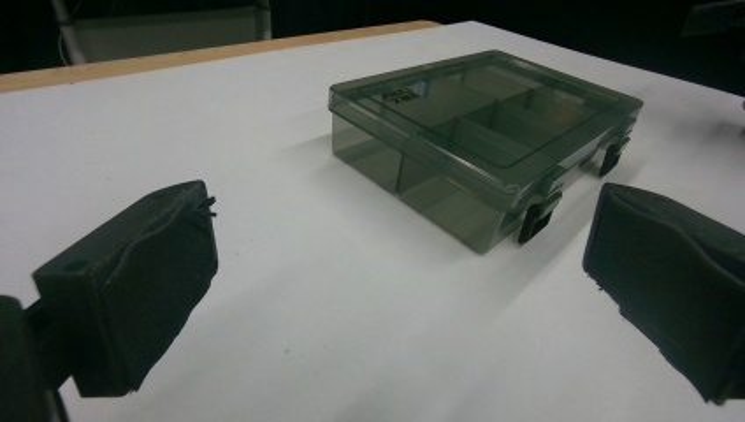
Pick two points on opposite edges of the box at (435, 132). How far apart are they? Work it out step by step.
True size ≈ 14.3 cm
Opposite edges: (330, 96), (566, 178)
Size in the image = √((566 - 330)² + (178 - 96)²) = 250 px
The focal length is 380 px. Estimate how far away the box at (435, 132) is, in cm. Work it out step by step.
Depth = focal length × true size / size in the image = 380 × 14.3 / 250 = 21.7 cm
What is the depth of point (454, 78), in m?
0.319
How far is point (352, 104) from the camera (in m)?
0.227
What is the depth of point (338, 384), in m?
0.139
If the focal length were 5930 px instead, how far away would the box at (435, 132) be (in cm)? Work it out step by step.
Depth = focal length × true size / size in the image = 5930 × 14.3 / 250 = 339.2 cm
